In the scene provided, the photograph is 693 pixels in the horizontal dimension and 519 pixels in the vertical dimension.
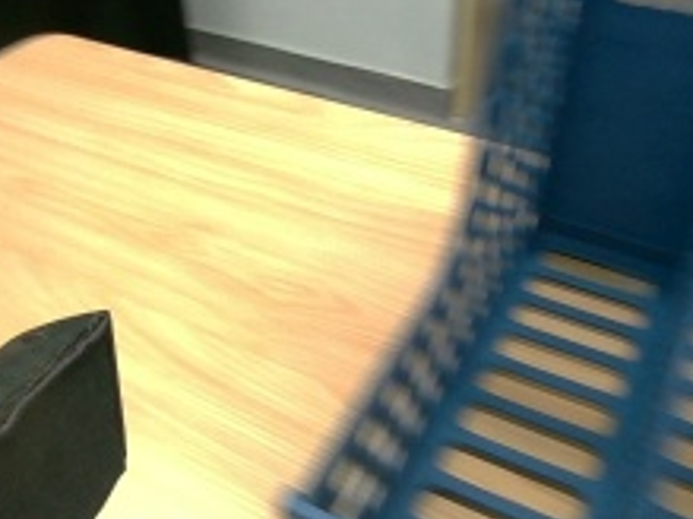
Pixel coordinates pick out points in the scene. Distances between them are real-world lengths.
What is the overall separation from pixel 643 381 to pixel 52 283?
1.003 ft

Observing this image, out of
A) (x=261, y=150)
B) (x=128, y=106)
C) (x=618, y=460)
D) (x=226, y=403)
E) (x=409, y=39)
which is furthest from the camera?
(x=409, y=39)

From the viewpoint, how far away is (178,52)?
1642mm

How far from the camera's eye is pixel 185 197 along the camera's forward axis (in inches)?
17.00

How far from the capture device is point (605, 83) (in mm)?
322

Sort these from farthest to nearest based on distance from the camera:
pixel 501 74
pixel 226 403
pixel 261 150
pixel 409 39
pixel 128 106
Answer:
1. pixel 409 39
2. pixel 128 106
3. pixel 261 150
4. pixel 226 403
5. pixel 501 74

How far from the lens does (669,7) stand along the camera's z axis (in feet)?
0.960

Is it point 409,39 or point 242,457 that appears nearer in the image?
point 242,457

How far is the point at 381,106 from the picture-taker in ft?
5.682

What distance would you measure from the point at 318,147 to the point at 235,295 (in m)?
0.149

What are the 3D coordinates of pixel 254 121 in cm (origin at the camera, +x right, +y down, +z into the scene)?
(-6.5, -9.8, 50.2)

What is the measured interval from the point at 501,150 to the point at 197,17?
5.813ft

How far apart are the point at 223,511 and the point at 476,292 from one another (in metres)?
0.137

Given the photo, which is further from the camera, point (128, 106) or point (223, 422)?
point (128, 106)

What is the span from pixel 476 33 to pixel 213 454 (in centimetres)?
144.2

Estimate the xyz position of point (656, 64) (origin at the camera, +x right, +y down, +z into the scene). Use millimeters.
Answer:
(140, -87, 308)

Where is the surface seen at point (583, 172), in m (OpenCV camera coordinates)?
(0.123, -0.045, 0.354)

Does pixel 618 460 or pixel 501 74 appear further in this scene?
pixel 618 460

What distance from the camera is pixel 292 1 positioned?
1.697 meters

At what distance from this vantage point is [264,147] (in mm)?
475

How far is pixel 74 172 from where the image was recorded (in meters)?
0.457

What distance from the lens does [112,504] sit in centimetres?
27.5

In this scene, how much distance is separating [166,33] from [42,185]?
1.285m
